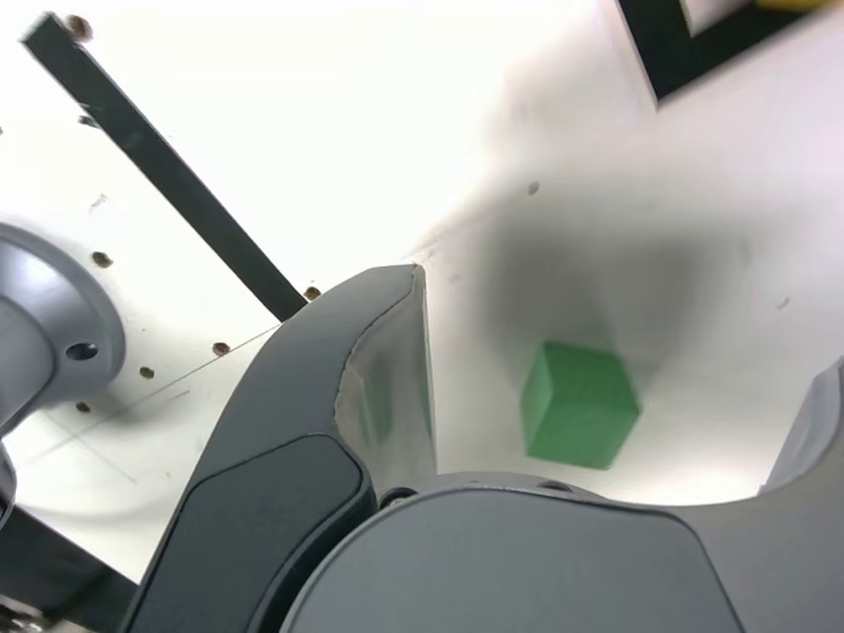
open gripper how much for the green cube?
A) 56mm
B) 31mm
A
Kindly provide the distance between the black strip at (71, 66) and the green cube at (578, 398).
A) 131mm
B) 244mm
B
